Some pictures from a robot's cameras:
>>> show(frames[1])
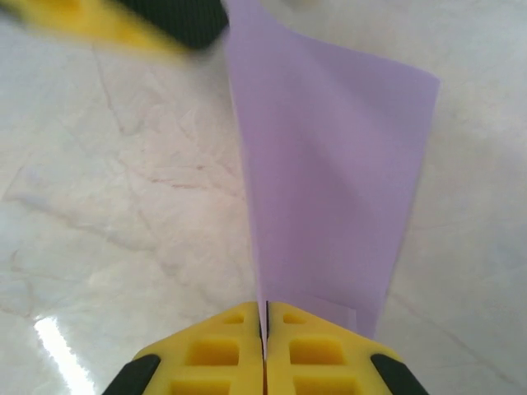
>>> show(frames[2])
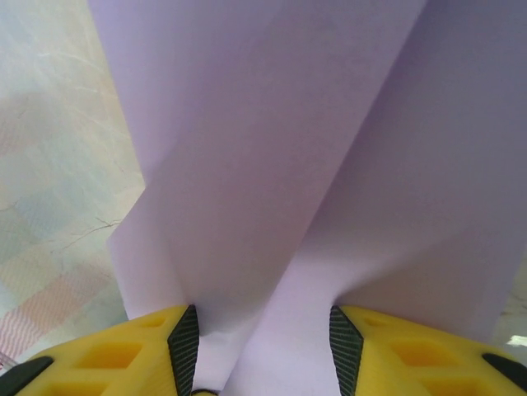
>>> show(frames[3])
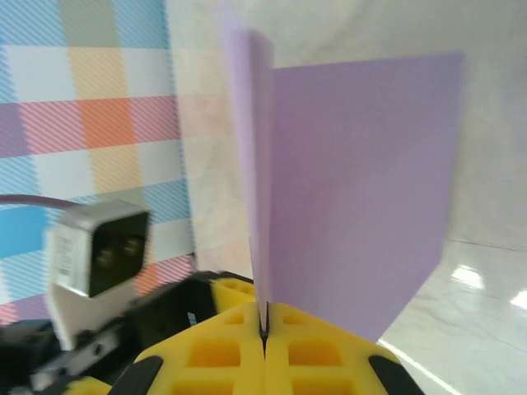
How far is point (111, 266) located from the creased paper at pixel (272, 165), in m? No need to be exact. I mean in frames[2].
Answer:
0.11 m
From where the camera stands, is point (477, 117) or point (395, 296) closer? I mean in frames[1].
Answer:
point (395, 296)
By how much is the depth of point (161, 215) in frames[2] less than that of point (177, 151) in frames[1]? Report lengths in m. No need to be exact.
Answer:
0.04 m
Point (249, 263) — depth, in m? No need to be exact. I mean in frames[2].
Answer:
0.09 m
